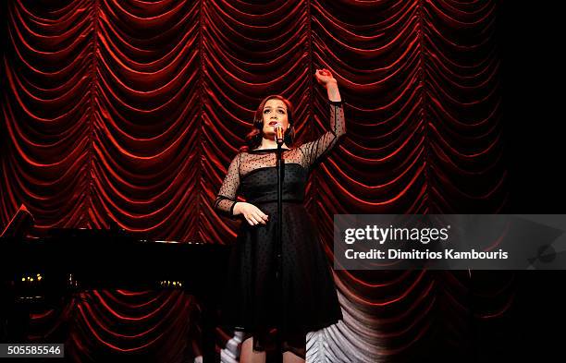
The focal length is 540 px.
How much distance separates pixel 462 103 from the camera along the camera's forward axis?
4.42 meters

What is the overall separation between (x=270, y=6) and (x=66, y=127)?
196cm

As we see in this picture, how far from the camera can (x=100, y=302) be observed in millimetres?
4102

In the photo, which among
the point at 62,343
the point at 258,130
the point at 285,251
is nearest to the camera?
the point at 285,251

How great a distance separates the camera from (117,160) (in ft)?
14.3

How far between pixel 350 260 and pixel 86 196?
2.12 meters

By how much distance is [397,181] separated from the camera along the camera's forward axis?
14.0ft

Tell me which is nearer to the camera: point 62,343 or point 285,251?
point 285,251

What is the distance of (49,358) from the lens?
393 centimetres

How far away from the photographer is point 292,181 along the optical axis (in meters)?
2.46

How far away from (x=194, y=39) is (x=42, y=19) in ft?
4.50

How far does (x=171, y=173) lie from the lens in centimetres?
431

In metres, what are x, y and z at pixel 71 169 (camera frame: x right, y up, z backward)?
(-1.69, 0.10, -4.35)

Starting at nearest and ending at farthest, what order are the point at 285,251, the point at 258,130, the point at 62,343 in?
the point at 285,251 < the point at 258,130 < the point at 62,343

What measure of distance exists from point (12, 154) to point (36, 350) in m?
1.82

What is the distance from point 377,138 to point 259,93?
3.31 ft

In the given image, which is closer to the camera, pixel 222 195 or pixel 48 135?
pixel 222 195

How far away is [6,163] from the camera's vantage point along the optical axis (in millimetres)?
4434

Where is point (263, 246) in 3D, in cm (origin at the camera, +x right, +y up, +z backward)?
(-9, -28, -237)

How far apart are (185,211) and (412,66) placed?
2.18m

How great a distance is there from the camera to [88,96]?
447 cm

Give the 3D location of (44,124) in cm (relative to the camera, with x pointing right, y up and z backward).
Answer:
(-196, 47, -447)

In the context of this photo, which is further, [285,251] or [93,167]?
[93,167]
